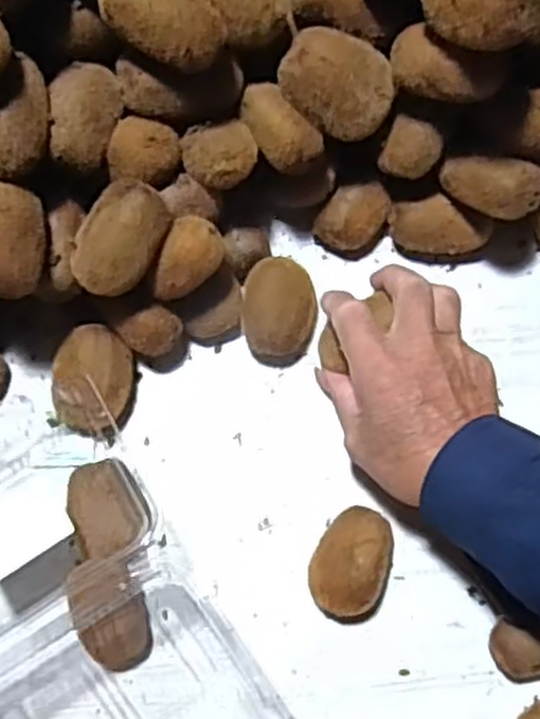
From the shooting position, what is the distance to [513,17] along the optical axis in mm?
380

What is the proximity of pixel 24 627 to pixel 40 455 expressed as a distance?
10.6 centimetres

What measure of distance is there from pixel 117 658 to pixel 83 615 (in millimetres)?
32

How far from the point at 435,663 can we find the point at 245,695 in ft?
0.382

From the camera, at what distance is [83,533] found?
18.46 inches

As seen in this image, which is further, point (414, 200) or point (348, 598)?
point (414, 200)

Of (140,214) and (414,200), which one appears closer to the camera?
(140,214)

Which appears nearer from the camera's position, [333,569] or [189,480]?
[333,569]

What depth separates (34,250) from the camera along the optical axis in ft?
1.455

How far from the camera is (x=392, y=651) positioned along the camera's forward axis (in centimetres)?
47.8

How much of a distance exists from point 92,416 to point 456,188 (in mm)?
264

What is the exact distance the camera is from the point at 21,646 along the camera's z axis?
0.485 m

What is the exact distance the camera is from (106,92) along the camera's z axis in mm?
457

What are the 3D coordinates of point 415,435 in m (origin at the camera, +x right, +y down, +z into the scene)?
(0.080, 0.041, 0.431)

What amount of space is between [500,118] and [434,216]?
0.246 ft

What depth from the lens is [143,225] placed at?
44.3 cm

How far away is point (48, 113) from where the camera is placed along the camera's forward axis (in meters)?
0.441

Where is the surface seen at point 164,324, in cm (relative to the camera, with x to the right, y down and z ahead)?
(-6.5, -2.2, 49.0)

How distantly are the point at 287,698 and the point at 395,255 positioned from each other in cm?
29.3

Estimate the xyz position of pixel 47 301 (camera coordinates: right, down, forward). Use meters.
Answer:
(-0.138, -0.036, 0.491)

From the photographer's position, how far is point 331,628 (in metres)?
0.483
